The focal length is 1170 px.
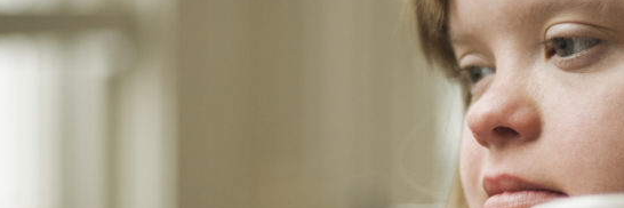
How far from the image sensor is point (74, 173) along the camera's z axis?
1871 mm

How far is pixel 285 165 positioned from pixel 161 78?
271mm

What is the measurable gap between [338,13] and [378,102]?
177mm

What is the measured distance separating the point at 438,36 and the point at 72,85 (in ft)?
3.44

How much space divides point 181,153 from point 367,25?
40 cm

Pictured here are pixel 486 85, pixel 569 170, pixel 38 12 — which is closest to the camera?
pixel 569 170

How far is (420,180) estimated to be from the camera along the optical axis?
2.04 m

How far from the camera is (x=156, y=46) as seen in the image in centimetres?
176

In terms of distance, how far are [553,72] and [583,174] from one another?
7cm

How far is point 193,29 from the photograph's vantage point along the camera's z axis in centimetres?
177

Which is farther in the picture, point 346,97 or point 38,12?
point 346,97

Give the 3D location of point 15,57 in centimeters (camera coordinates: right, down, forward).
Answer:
(-43, -7, 177)

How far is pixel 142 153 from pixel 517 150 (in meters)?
1.15

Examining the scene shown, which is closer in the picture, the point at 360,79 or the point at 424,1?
the point at 424,1

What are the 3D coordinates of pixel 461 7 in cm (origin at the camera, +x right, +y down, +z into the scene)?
(10, -7, 79)

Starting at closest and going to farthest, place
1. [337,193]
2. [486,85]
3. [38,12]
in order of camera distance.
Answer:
[486,85], [38,12], [337,193]

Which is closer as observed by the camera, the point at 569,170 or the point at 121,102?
the point at 569,170

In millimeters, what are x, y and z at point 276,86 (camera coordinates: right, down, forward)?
(-57, -28, 1895)

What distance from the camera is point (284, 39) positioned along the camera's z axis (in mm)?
1891

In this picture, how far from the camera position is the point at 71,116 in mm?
1867

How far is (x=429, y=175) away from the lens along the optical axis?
2.05 metres

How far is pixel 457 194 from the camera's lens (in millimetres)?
1000

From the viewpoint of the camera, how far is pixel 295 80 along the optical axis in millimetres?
1918
